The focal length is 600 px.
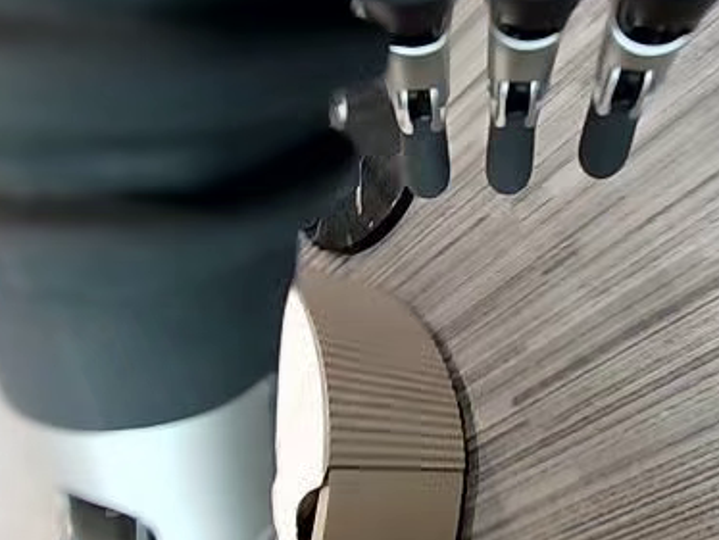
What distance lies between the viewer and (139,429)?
0.075 meters

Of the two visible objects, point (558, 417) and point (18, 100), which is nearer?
point (18, 100)

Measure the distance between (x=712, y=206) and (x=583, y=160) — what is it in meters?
0.622

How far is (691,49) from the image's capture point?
759 mm

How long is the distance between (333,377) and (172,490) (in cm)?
62.3

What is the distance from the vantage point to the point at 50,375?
0.223 feet

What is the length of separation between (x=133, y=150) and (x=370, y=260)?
101.2 cm

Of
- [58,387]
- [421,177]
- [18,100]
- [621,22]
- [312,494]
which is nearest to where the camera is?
[18,100]

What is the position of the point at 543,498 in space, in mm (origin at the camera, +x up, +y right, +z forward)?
(-289, 232, 736)

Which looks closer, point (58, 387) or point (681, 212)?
point (58, 387)

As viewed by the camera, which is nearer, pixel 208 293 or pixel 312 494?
pixel 208 293

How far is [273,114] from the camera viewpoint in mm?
57

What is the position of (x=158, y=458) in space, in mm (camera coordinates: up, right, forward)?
(-24, -26, 78)

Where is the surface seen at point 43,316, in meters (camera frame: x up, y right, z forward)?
(-0.005, -0.031, 0.062)

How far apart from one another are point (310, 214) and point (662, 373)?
0.718 m

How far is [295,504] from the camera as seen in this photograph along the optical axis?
0.610m

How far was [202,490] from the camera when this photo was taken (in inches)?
3.29

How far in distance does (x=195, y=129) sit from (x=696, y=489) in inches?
28.53

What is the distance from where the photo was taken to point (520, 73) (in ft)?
0.457

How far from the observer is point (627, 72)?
0.137 m

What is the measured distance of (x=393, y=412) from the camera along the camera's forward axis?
745mm

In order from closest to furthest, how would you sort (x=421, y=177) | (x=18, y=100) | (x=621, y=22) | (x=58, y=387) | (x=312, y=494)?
1. (x=18, y=100)
2. (x=58, y=387)
3. (x=621, y=22)
4. (x=421, y=177)
5. (x=312, y=494)

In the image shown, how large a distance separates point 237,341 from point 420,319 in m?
0.886
